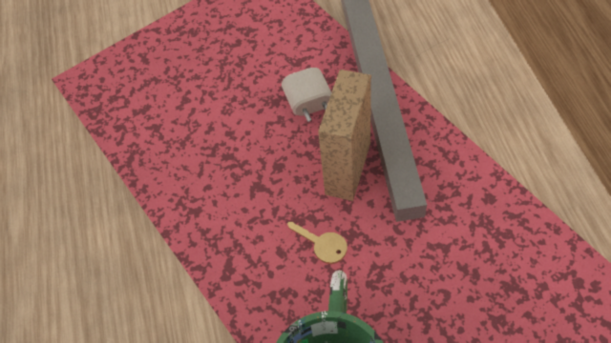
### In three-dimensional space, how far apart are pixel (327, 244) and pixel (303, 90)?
147 mm

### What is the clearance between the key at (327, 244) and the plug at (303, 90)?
96 mm

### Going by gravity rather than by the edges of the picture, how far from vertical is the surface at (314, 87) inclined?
89 degrees

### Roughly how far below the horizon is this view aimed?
58 degrees

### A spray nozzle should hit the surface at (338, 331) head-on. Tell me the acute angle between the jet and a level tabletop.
2 degrees

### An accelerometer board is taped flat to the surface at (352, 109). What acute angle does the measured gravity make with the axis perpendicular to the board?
0 degrees

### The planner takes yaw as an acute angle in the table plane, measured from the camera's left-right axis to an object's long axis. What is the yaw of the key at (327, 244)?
25 degrees

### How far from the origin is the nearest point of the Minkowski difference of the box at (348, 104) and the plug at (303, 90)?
21 mm

